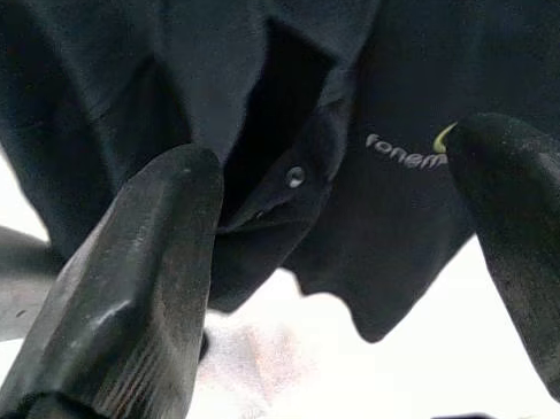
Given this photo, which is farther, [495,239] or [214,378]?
[214,378]

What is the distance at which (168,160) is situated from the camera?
0.082m

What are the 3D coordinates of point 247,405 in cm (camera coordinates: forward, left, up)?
(71.3, 4.7, -29.7)

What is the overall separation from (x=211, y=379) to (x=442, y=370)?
36.3cm

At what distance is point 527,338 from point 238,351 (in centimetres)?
71.7

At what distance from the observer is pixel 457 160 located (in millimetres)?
95

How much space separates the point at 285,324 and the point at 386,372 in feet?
0.609

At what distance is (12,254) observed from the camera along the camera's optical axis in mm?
304

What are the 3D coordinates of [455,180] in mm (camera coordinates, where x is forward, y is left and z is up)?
(98, -39, 6)

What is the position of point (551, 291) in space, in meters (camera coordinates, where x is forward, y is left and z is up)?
(0.066, -0.040, -0.012)

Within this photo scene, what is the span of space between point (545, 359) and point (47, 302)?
72 mm

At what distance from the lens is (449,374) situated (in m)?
0.716

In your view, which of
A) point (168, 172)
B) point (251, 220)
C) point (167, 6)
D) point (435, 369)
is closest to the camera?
point (168, 172)

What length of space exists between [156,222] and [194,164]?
0.020 metres

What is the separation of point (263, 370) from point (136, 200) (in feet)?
2.467

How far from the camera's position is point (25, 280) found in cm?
30.9

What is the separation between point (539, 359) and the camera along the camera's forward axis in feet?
0.235

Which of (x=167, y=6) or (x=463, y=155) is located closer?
(x=463, y=155)

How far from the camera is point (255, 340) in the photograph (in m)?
0.796

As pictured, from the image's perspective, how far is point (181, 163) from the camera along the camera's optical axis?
0.264ft

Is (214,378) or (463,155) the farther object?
(214,378)

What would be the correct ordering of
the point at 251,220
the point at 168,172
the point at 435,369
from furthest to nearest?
the point at 435,369
the point at 251,220
the point at 168,172

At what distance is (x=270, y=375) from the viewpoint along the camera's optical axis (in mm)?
768
